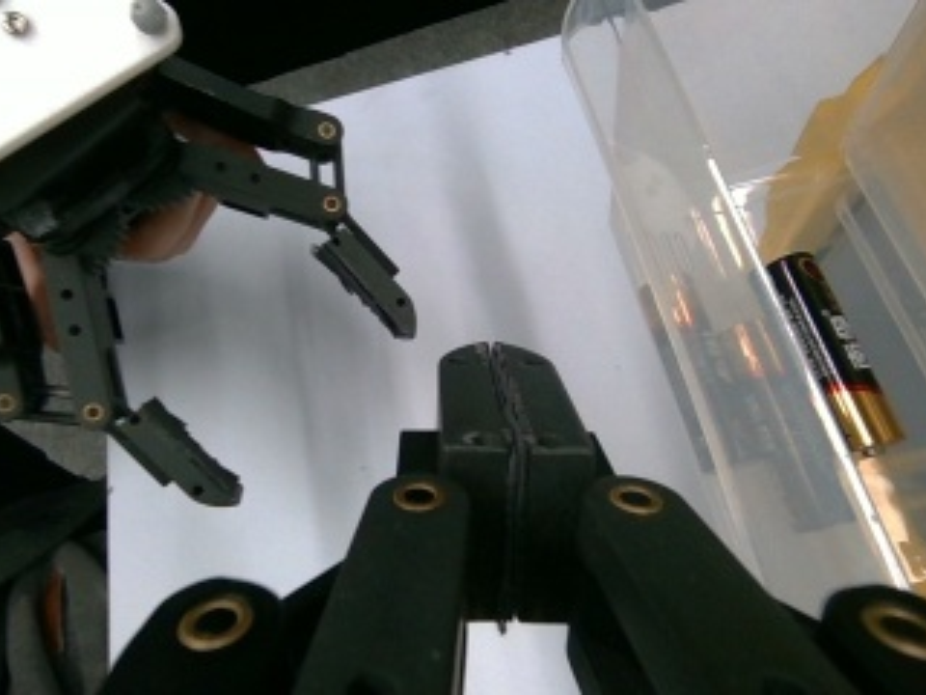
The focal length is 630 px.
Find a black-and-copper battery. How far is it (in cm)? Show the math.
Pixel: (840, 366)
Opposite edges: (785, 256), (882, 450)
Size in the image = sqrt((882 - 785)^2 + (450 - 256)^2) = 217 px
True size ≈ 4.9 cm
Distance from the camera = focal length * true size / size in the image = 630 * 4.9 / 217 = 14.2 cm
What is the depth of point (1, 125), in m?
0.128
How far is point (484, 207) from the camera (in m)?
0.330
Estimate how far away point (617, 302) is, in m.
0.299
